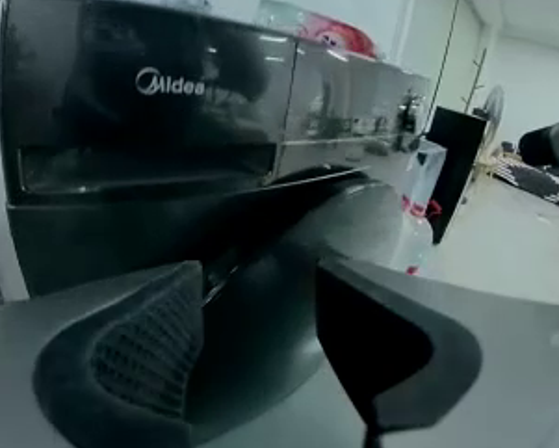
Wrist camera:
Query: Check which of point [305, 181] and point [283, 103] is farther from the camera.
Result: Point [305, 181]
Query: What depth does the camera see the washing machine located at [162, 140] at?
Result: Roughly 0.171 m
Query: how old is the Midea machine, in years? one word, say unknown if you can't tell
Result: Unknown
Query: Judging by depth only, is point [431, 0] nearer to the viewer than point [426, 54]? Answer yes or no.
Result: Yes
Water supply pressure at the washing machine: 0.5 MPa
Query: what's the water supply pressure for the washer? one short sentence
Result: The washer's water supply pressure is 0.5 MPa.
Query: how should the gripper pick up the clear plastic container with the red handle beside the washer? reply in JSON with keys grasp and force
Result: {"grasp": "by the red handle", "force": "gentle, so the thin plastic doesn't get crushed"}
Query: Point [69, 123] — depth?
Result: Roughly 0.131 m
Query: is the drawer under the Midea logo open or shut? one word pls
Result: Shut
